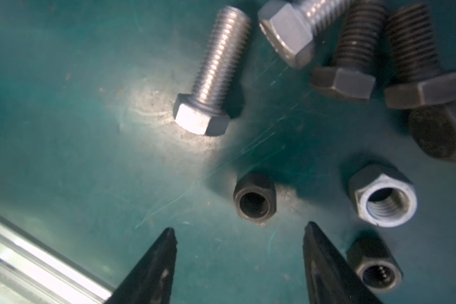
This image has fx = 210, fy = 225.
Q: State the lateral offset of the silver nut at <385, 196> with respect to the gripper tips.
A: right by 7.4 cm
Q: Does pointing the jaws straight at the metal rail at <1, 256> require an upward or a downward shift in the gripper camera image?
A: down
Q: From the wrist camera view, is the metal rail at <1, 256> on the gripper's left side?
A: yep
